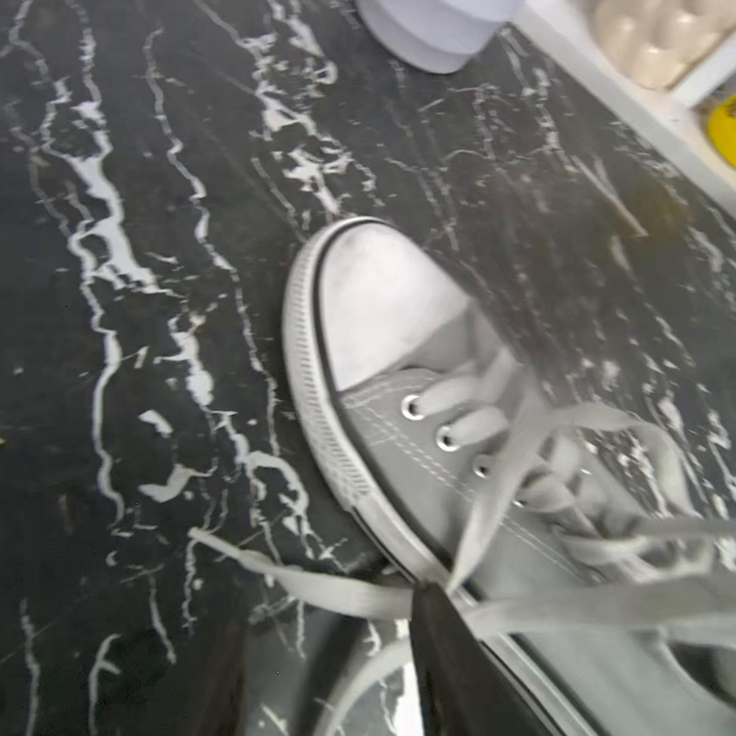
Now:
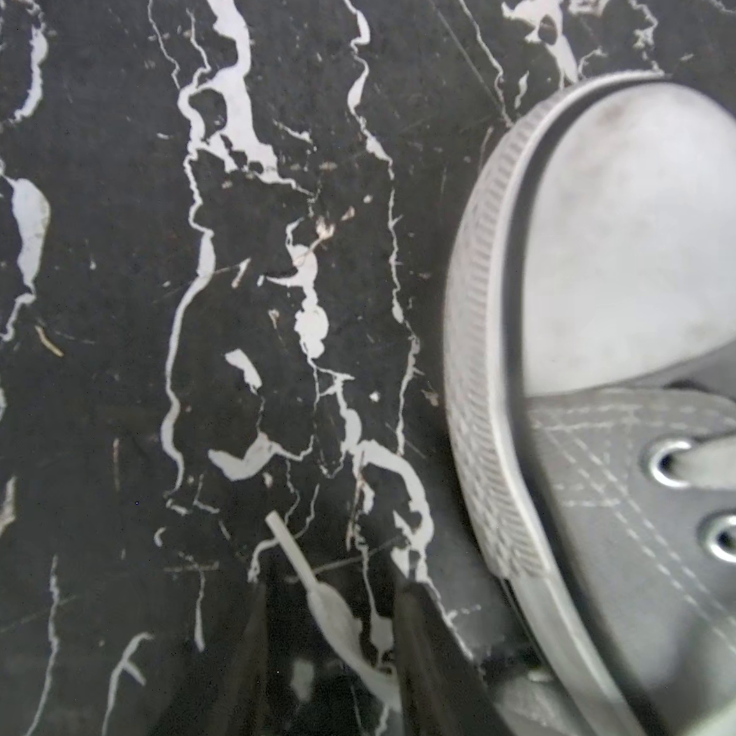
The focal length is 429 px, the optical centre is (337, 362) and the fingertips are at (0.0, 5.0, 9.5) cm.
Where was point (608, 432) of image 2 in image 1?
[381, 400]
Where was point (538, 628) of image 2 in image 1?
[376, 528]
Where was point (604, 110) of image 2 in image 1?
[345, 239]
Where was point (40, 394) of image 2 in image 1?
out of view
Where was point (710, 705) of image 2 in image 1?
[464, 531]
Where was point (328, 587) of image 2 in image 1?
[252, 551]
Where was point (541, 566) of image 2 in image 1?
[367, 486]
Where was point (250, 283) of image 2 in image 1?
[150, 363]
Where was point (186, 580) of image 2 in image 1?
[139, 583]
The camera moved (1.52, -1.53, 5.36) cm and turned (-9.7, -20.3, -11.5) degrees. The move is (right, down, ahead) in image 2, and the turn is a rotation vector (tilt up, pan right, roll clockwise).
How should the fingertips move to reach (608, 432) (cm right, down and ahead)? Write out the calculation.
Same point in image 1: (381, 400)
Lens distortion: small
With the camera's turn undone = (381, 400) rotated by (9.7, 20.3, 11.5) degrees = (544, 352)
Disparity in y = 352 − 432 = -80 px
Pixels from centre = 352 − 362 = -10 px
Depth = (focal length × move down − pixels from centre × move ahead) / disparity = (429 × (-1.53) − (-10) × 5.36) / (-80) = (-656.37 − (-53.6)) / (-80) = -602.77 / (-80) = 7.5 cm
Right of the camera = (x − centre x) × depth / focal length = (608 − 337) × 7.5 / 429 = 4.7 cm
Down from the camera = (y − centre y) × depth / focal length = (432 − 362) × 7.5 / 429 = 1.2 cm
From the fingertips = (right, down, depth) − fingertips = (4.7, 1.2, 7.5) − (0.0, 5.0, 9.5) = (4.7, -3.8, -2.0) cm
Between the fingers? no
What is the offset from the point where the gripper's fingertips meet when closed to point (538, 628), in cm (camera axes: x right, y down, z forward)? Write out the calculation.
Same point in image 1: (376, 528)
Lens distortion: small
With the camera's turn undone = (376, 528) rotated by (9.7, 20.3, 11.5) degrees = (505, 479)
Disparity in y = 479 − 628 = -149 px
Pixels from centre = 479 − 362 = 117 px
Depth = (focal length × move down − pixels from centre × move ahead) / disparity = (429 × (-1.53) − 117 × 5.36) / (-149) = (-656.37 − 627.12) / (-149) = -1283.49 / (-149) = 8.6 cm
Right of the camera ≈ 4.1 cm
Down from the camera ≈ 5.0 cm
From the fingertips = (right, down, depth) − fingertips = (4.1, 5.0, 8.6) − (0.0, 5.0, 9.5) = (4.1, 0.0, -0.9) cm
Between the fingers? maybe
